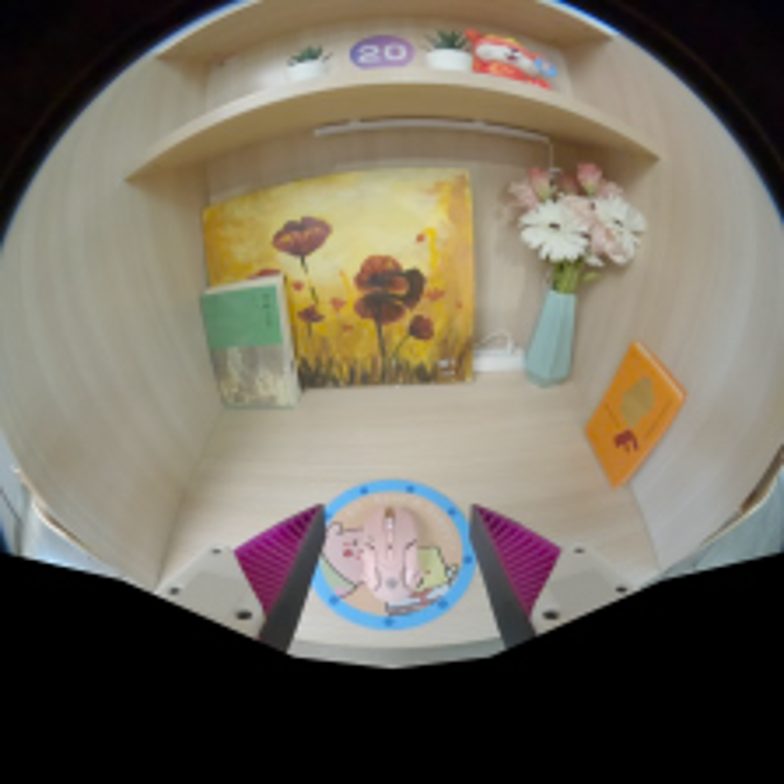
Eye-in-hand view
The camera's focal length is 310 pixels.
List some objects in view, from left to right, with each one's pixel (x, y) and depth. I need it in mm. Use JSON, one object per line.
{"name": "green book", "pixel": [246, 323], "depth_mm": 495}
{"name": "yellow flower painting", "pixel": [376, 267], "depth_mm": 486}
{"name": "pink computer mouse", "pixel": [393, 572], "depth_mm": 292}
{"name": "round blue mouse pad", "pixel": [449, 561], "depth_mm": 330}
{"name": "white power strip", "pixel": [498, 358], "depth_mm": 606}
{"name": "pink and white flower", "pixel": [526, 197], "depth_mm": 382}
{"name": "pink and white flower", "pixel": [540, 180], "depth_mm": 341}
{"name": "blue vase", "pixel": [551, 348], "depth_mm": 495}
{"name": "pink and white flower", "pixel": [568, 187], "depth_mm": 348}
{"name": "pink and white flower", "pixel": [586, 211], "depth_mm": 314}
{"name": "pink and white flower", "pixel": [589, 176], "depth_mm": 291}
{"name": "pink and white flower", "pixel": [603, 246], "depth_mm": 331}
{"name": "orange book", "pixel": [642, 397], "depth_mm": 320}

